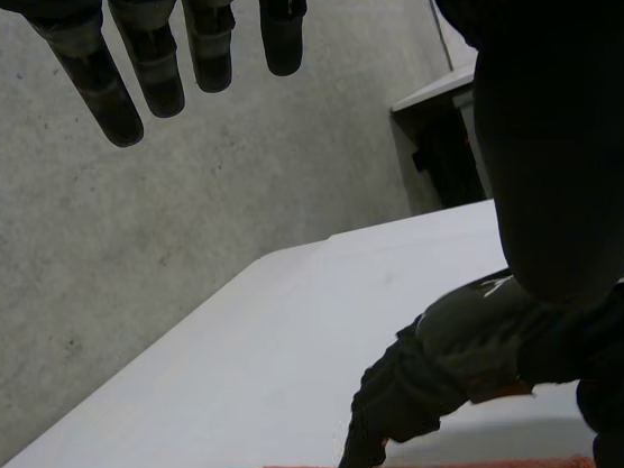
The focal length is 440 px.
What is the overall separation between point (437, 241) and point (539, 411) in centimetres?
35.0

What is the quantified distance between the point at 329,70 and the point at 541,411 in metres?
1.256

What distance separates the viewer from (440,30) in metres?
2.442

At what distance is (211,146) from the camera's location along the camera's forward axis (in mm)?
903

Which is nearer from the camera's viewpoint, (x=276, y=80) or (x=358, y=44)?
(x=276, y=80)

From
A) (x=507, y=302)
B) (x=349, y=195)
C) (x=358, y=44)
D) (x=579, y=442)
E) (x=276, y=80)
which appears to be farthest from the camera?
(x=358, y=44)

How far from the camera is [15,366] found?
542 mm

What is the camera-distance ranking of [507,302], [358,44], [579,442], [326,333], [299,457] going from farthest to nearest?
[358,44], [326,333], [299,457], [579,442], [507,302]

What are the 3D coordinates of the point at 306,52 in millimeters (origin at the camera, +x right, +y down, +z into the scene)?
(-15, -525, 1282)

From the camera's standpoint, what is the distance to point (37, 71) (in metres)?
0.640

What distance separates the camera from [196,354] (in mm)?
586

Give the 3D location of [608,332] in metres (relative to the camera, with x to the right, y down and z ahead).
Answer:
(0.117, 0.039, 0.175)

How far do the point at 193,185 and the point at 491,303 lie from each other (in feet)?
2.389

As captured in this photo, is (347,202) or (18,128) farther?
(347,202)

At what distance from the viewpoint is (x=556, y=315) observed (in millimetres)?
181

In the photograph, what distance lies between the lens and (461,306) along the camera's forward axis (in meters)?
0.201

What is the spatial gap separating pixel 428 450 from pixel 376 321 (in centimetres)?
19.3

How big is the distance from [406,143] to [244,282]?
118.9cm

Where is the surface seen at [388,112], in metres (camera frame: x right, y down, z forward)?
(0.292, -0.462, 1.700)

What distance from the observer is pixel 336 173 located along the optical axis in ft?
4.236

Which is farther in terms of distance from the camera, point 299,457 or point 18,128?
point 18,128

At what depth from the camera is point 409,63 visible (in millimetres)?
1996

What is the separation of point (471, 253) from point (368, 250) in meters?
0.185
